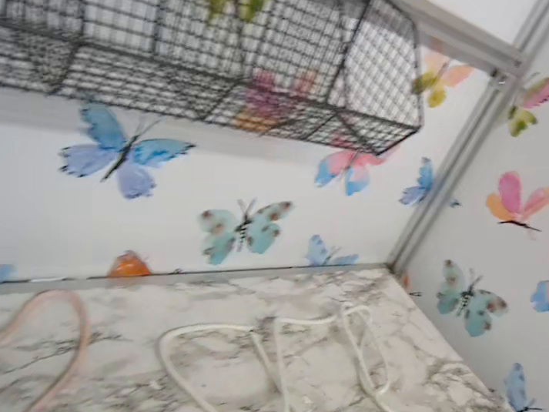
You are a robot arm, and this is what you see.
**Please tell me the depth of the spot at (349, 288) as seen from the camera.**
Roughly 33.6 in

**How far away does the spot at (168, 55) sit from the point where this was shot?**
Roughly 21.2 in

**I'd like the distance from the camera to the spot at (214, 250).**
Roughly 29.7 in

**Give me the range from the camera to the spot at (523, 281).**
Roughly 32.2 in

